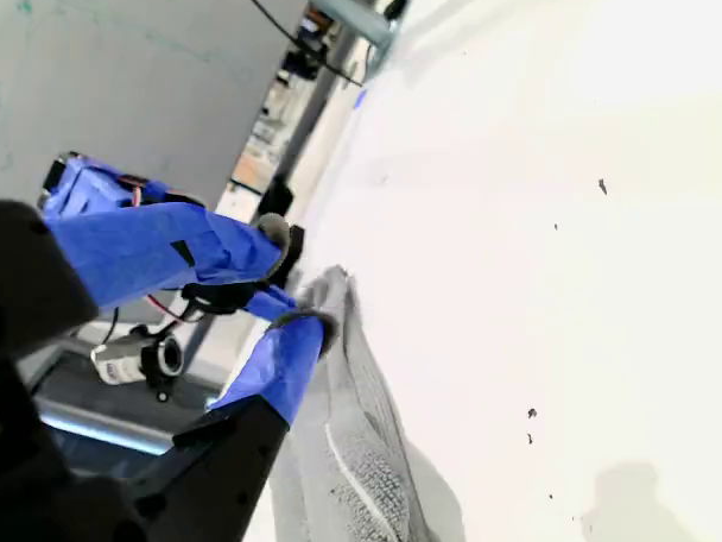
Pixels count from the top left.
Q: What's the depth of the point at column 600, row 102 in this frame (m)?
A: 0.202 metres.
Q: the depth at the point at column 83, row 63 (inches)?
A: Its depth is about 42.1 inches.
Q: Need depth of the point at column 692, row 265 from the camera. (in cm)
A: 14.5 centimetres.
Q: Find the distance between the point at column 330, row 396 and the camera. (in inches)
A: It's about 12.7 inches away.
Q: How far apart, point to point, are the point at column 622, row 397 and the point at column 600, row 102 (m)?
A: roughly 0.113 metres
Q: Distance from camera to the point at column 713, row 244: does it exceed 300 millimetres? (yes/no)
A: No
